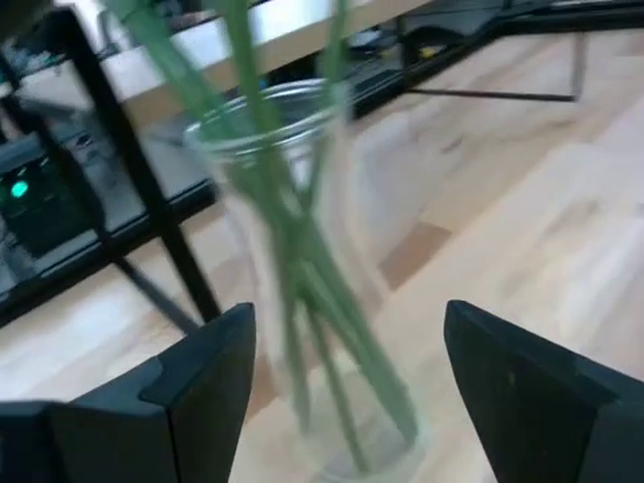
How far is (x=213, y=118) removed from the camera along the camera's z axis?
11.6 centimetres

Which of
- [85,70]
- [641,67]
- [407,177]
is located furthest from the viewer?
[641,67]

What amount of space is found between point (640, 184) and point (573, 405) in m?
0.29

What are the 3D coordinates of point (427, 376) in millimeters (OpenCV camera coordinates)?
(49, 63, 203)

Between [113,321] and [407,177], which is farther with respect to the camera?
[407,177]

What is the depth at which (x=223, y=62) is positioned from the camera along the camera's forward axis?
0.579ft

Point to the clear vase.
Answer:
[311,269]

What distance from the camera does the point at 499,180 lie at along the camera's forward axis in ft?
1.08

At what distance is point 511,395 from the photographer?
0.08 metres

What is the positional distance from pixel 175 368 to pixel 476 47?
2.252 ft

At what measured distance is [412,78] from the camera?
1.853ft

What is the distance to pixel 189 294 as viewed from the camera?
192mm

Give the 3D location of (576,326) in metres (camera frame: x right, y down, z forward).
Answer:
(0.121, 0.041, 0.207)

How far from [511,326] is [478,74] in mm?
534

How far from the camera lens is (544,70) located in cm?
50.5

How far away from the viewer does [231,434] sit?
84 millimetres

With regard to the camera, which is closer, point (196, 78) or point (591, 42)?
point (196, 78)

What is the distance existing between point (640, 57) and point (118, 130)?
1.780ft
